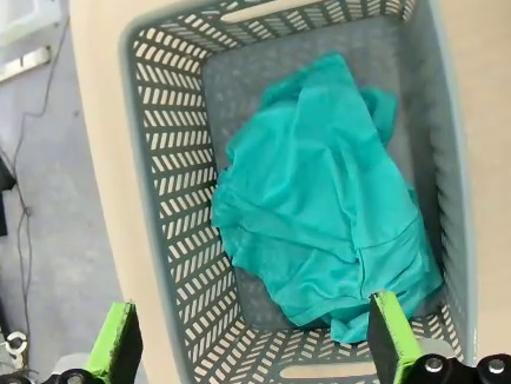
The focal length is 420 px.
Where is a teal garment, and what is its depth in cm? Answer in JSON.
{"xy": [318, 216], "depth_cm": 33.6}
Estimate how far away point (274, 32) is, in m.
0.367
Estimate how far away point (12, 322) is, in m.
1.802
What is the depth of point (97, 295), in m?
1.588
